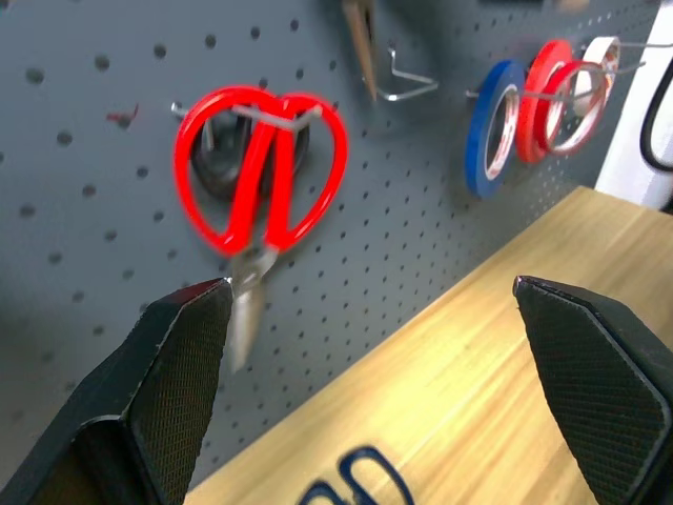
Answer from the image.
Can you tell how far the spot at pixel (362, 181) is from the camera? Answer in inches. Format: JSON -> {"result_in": 11.7}
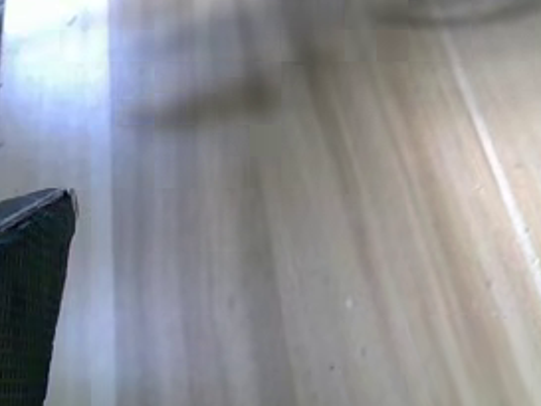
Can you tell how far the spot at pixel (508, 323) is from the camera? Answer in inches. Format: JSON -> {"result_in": 9.1}
